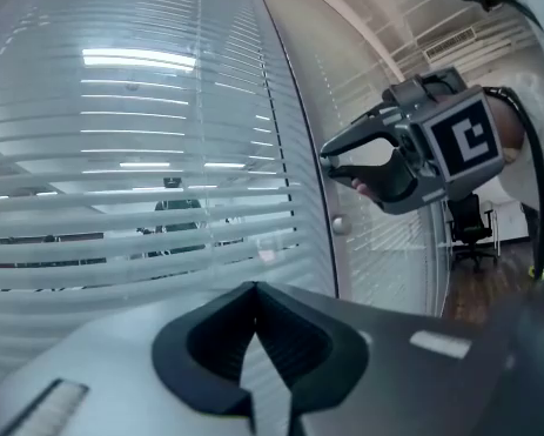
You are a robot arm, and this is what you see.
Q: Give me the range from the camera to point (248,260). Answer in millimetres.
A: 175mm.
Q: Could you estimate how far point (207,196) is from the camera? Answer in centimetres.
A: 15.9cm.
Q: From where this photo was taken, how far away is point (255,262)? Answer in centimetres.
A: 17.9cm.
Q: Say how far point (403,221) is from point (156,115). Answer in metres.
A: 0.628m.
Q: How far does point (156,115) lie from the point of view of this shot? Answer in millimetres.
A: 134mm.
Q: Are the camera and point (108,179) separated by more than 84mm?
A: Yes.
